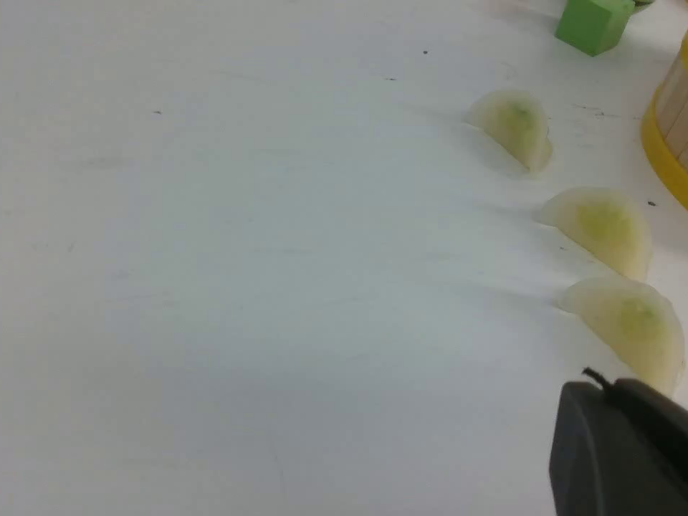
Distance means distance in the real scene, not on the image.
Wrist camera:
| dist the spot at (343, 181) to the spot at (652, 35) | 0.325 metres |
| range the spot at (399, 90) to the spot at (403, 281) | 0.158 metres |
| the spot at (652, 35) range from camera | 0.499 metres |
| z offset the spot at (399, 90) from the spot at (635, 371) | 0.129 metres |
| closest between the spot at (403, 281) and the spot at (343, 181) | the spot at (403, 281) |
| the spot at (635, 371) ↔ the spot at (159, 433) distance | 0.185 metres |
